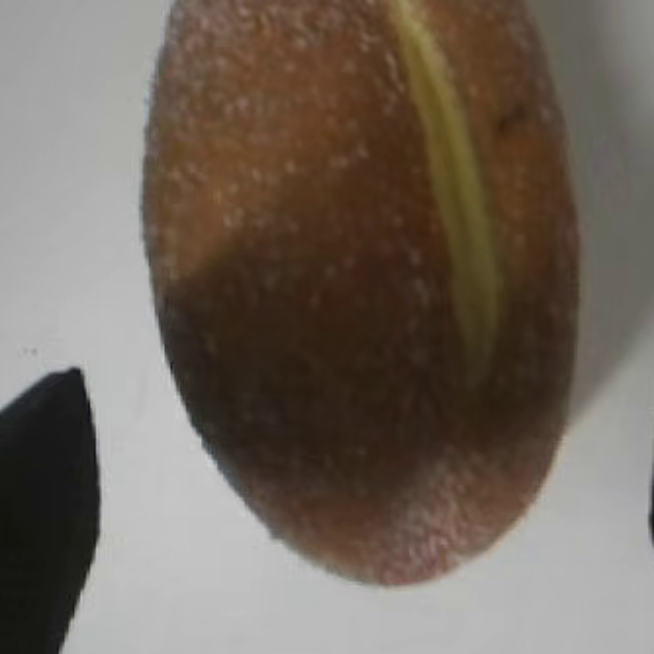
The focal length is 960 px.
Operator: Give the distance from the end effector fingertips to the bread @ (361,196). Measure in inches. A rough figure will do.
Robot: 1
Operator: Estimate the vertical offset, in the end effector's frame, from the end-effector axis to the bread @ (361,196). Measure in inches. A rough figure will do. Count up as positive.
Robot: 1
